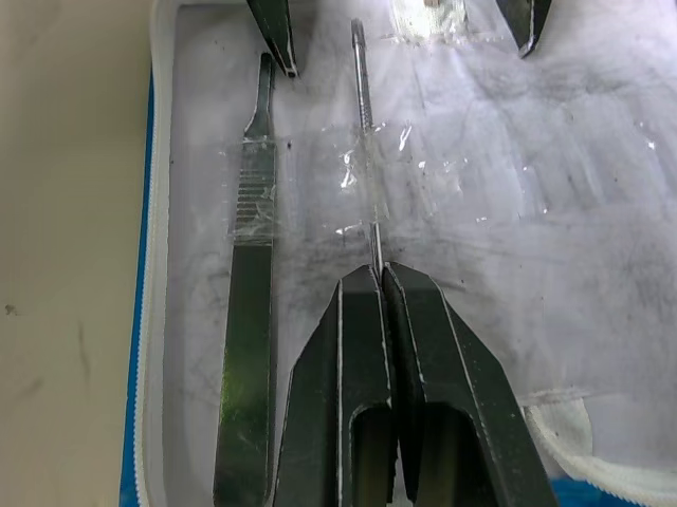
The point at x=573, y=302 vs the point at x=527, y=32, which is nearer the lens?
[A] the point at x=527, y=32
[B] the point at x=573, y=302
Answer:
[B]
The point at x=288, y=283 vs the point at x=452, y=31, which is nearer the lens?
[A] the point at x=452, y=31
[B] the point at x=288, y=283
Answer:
[B]
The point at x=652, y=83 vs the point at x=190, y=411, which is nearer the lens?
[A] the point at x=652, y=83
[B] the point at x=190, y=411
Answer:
[B]
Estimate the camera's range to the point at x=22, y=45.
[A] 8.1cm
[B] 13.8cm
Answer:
[B]
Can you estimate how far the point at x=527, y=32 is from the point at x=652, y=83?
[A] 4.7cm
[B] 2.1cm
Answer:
[A]
